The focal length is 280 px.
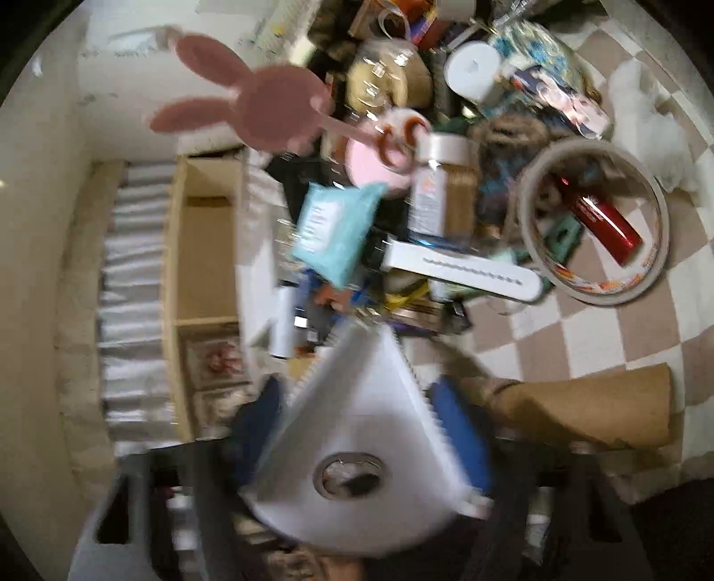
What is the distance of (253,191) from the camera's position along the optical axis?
2.736ft

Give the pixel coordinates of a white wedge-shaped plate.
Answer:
(357, 429)

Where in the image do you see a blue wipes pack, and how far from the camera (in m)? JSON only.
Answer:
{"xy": [334, 228], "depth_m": 0.258}

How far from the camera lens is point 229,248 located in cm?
109.7

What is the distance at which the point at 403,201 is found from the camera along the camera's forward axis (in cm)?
23.9

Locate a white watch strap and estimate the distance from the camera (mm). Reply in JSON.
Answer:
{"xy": [464, 271], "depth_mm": 185}

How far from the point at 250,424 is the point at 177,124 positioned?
20.1 cm

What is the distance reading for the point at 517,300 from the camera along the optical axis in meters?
0.163

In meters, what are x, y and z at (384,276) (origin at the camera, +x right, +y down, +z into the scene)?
(0.025, -0.031, 0.274)

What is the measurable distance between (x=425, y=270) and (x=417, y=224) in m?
0.042

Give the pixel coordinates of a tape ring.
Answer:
(593,224)

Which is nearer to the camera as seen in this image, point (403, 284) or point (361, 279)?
point (403, 284)

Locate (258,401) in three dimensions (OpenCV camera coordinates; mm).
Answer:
(-38, 35, 93)

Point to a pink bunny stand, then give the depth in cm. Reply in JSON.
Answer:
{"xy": [267, 103], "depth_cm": 14.4}

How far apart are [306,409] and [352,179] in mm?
242

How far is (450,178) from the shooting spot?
157 millimetres

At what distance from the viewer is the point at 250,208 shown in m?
0.859

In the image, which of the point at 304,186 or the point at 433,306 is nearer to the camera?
the point at 433,306

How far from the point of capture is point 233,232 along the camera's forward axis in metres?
1.128

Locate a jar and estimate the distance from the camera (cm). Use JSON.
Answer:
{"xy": [439, 188], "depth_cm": 16.2}

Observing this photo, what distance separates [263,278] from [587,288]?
74.7cm

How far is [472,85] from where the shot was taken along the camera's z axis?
132mm

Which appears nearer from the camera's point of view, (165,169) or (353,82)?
(353,82)
